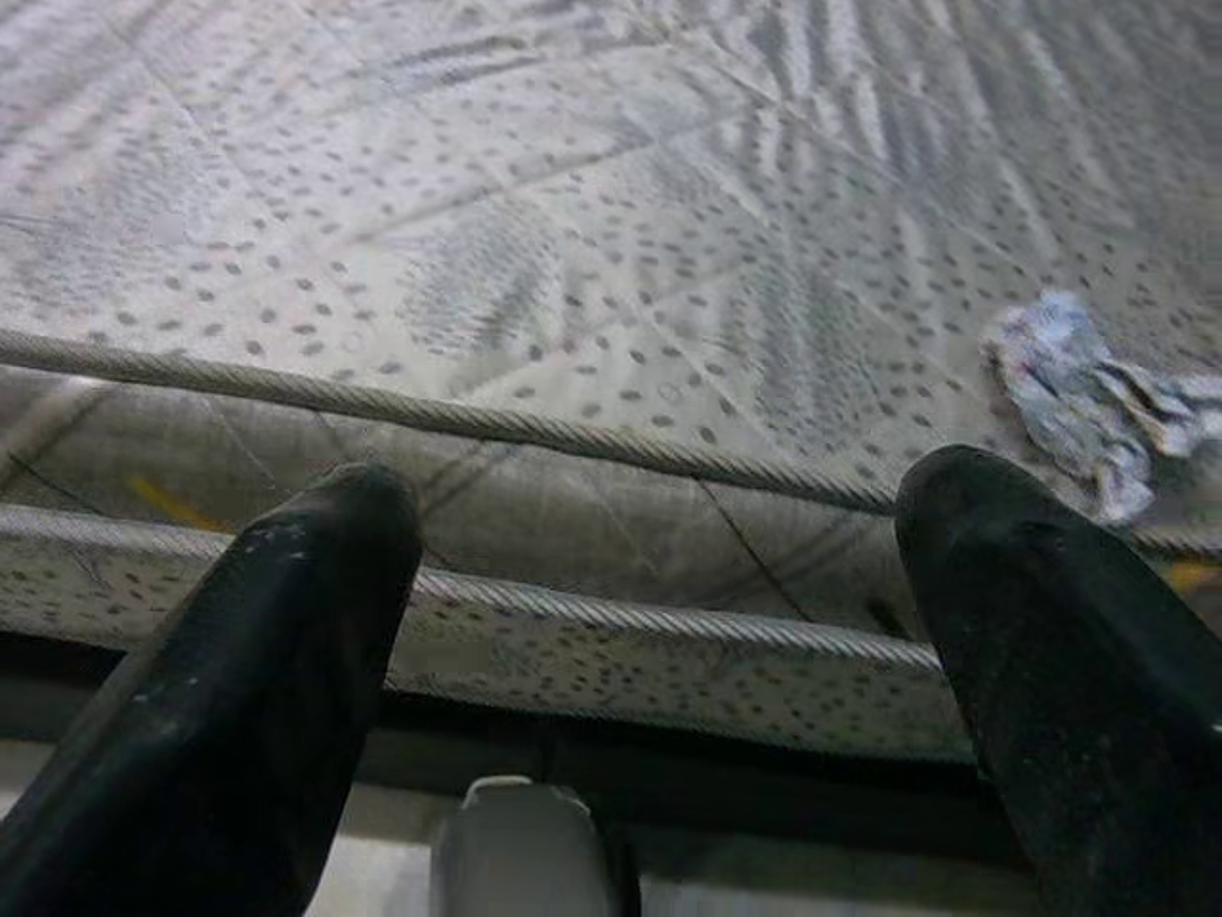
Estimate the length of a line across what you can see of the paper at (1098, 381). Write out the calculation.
Real size ~ 9.0 cm
Opposite edges: (1027, 303), (1171, 461)
Size in the image = sqrt((1171 - 1027)**2 + (461 - 303)**2) = 214 px
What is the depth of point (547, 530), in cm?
29.4
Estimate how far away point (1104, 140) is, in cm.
48.7
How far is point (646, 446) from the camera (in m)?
0.294
